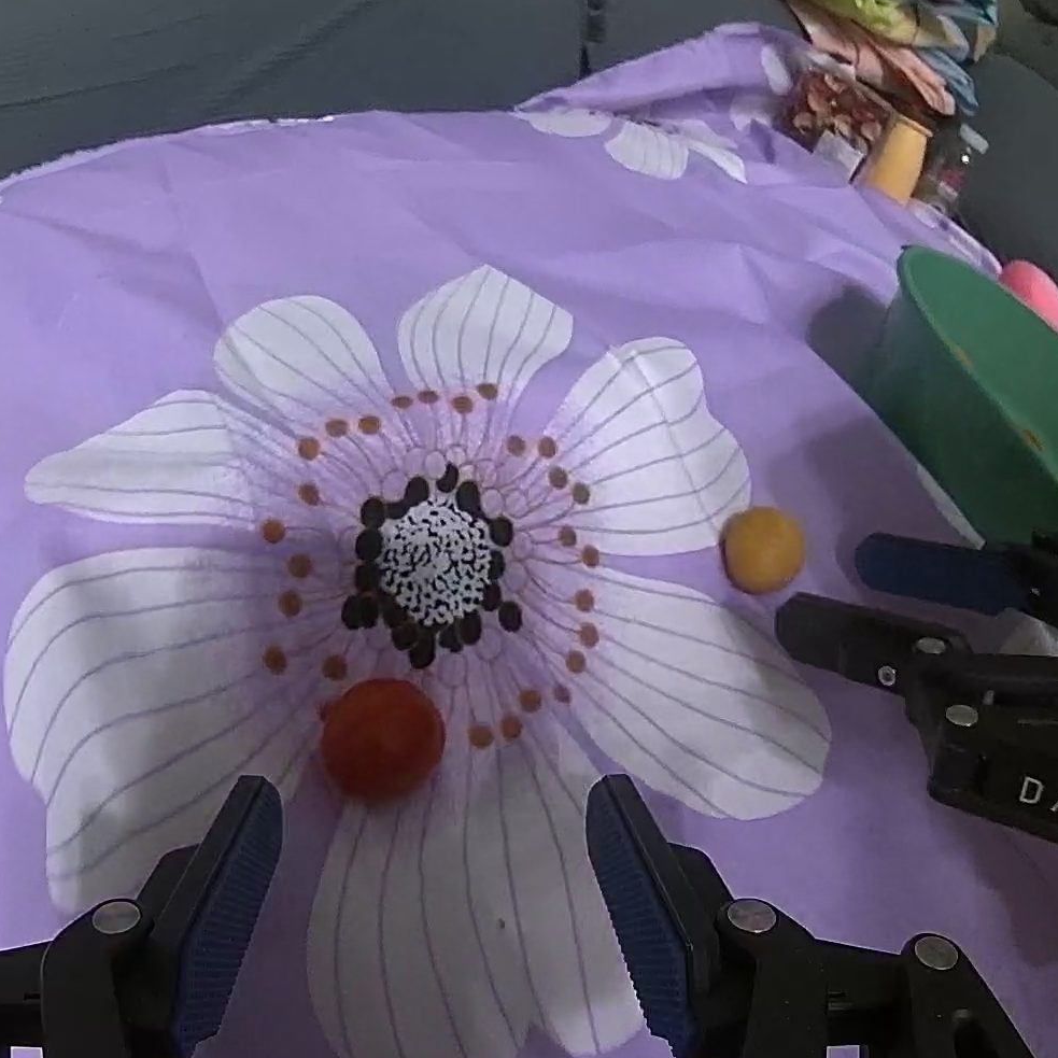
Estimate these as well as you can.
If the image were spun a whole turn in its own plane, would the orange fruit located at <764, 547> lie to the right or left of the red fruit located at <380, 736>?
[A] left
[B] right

[B]

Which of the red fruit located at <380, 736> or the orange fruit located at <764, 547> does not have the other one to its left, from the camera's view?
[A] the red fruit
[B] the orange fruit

[A]

